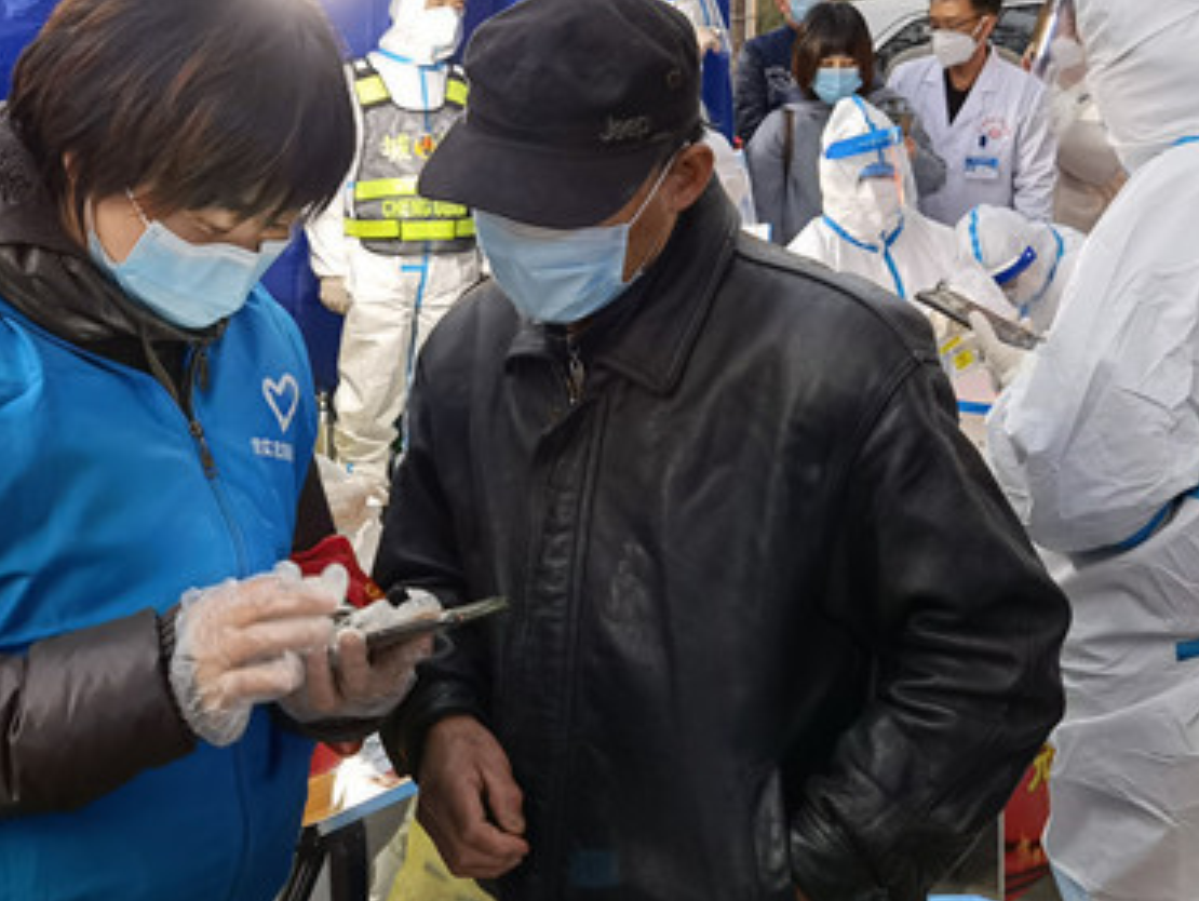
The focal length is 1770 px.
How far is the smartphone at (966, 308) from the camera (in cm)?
211.6
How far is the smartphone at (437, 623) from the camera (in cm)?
115.0
